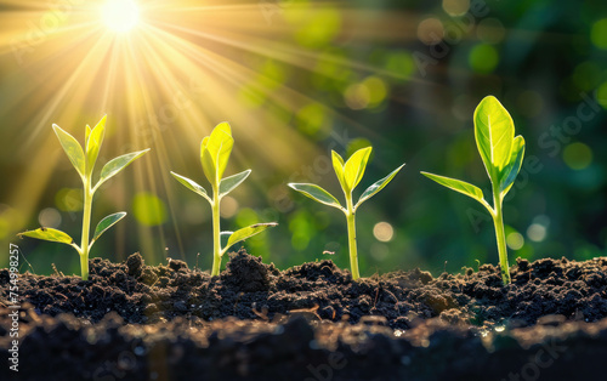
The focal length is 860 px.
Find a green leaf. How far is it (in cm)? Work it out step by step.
Location: (493, 135)
Endpoints: (491, 96), (497, 180)
Span in pixels = sqrt((497 - 491)**2 + (180 - 96)**2) = 84 px
Actual span ~ 3.5 cm
Depth = focal length * actual span / span in pixels = 860 * 3.5 / 84 = 35.8 cm
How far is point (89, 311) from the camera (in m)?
0.349
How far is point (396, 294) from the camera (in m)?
0.362
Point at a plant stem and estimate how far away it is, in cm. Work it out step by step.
Location: (500, 236)
Endpoints: (494, 186), (505, 284)
Span in pixels = sqrt((505 - 494)**2 + (284 - 186)**2) = 99 px
Actual span ~ 4.2 cm
Depth = focal length * actual span / span in pixels = 860 * 4.2 / 99 = 36.5 cm
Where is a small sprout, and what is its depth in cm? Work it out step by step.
Location: (494, 164)
Endpoints: (492, 96), (504, 283)
Span in pixels = sqrt((504 - 492)**2 + (283 - 96)**2) = 187 px
Actual span ~ 7.9 cm
Depth = focal length * actual span / span in pixels = 860 * 7.9 / 187 = 36.3 cm
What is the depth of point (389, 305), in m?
0.350
